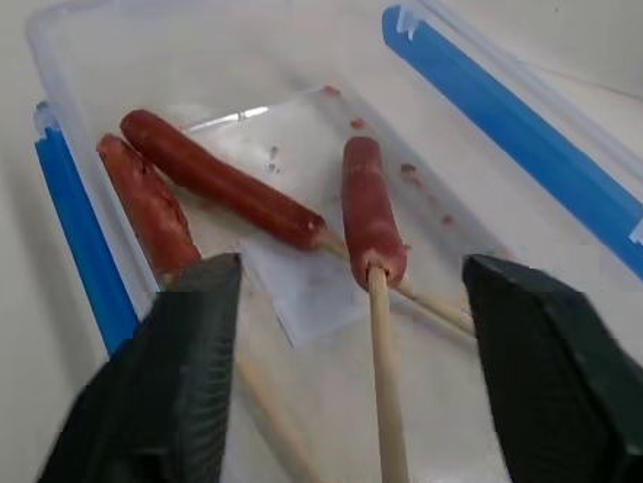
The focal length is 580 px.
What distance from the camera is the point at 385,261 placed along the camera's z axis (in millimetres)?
168

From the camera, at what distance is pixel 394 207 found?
0.243 m

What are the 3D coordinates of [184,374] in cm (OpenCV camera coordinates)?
(-1.6, 1.6, 6.8)

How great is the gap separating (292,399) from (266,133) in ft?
0.427

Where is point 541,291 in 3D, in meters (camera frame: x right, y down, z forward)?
(0.030, 0.007, 0.078)

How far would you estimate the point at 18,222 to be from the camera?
9.52 inches

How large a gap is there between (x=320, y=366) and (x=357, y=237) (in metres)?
0.052

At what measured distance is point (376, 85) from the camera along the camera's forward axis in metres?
0.289

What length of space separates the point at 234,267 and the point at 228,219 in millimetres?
140

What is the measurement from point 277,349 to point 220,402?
0.411ft

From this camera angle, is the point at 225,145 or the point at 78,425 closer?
the point at 78,425

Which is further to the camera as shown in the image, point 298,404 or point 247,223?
point 247,223

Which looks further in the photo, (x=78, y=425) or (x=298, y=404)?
(x=298, y=404)

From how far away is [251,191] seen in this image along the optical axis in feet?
0.734

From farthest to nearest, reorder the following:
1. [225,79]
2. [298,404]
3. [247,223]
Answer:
[225,79], [247,223], [298,404]

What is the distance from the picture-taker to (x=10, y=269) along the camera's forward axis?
0.750ft

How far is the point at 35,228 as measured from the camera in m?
0.241

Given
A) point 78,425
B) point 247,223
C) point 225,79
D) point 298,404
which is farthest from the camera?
point 225,79

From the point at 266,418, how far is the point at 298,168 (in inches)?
4.49

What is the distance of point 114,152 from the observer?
0.227 m

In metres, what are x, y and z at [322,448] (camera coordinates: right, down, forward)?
(0.000, 0.065, 0.182)

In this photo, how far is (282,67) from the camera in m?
0.292

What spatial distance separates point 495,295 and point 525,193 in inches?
6.67
